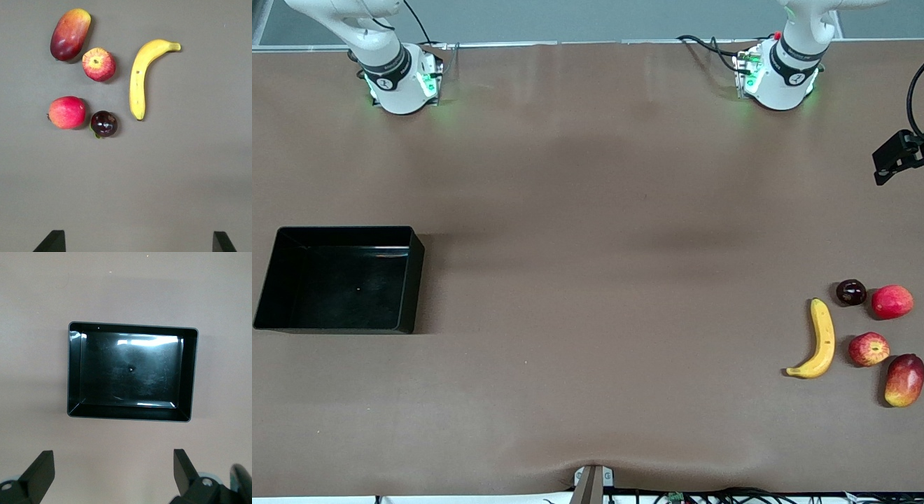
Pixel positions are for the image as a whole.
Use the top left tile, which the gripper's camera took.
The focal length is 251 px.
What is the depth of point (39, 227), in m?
0.66
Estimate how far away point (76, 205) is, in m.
0.64
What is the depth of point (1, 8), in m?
0.58
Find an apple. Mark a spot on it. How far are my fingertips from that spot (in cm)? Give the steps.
Where the fingertips would meet: at (138, 244), depth: about 16.4 cm
Apple: at (98, 64), depth: about 52.9 cm
Forward = object depth - fingertip depth = 52.9 - 16.4 = 36.5 cm
Right of the fingertips: about -10.8 cm
Down from the fingertips: about -24.3 cm
Total distance = sqrt(forward^2 + right^2 + down^2) = sqrt(36.5^2 + (-10.8)^2 + (-24.3)^2) = 45.2 cm
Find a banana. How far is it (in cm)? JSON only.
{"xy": [139, 75], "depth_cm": 54.9}
